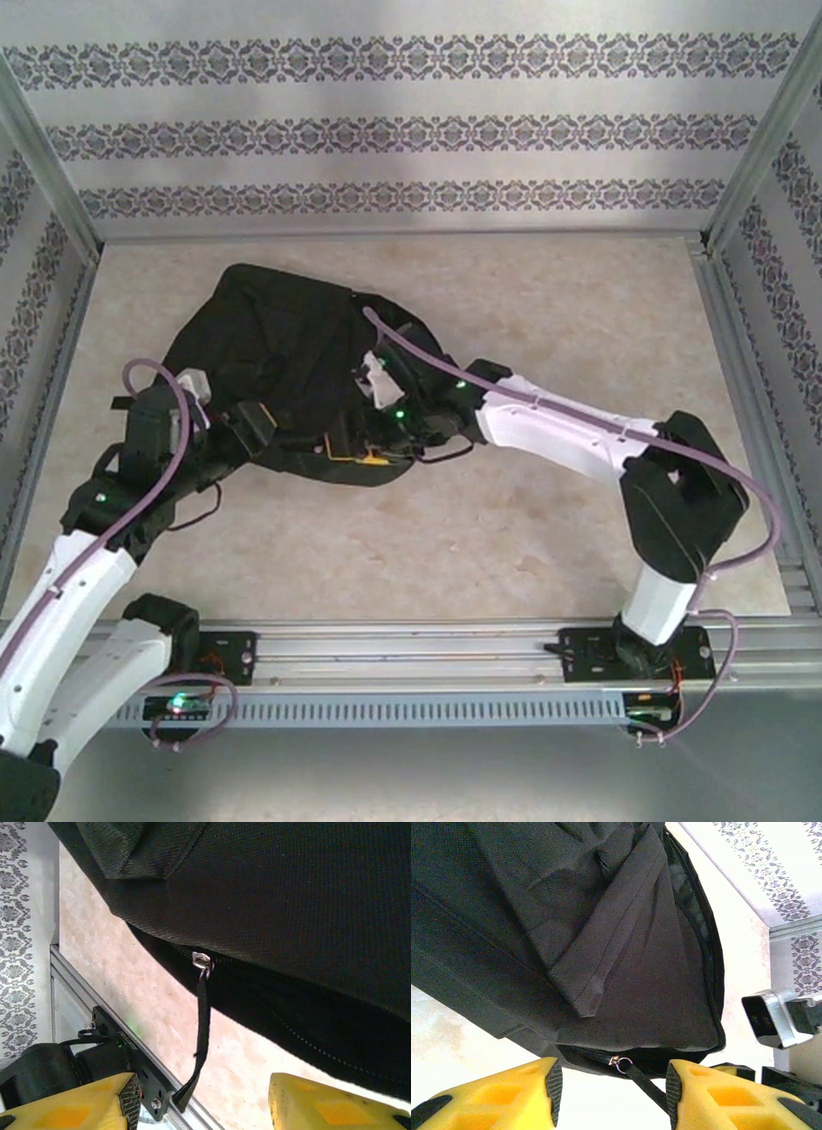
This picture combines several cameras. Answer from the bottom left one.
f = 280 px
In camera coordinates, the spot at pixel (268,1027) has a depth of 9.8 centimetres.
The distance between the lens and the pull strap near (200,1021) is 10.5 centimetres.
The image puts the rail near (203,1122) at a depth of 30.4 centimetres.
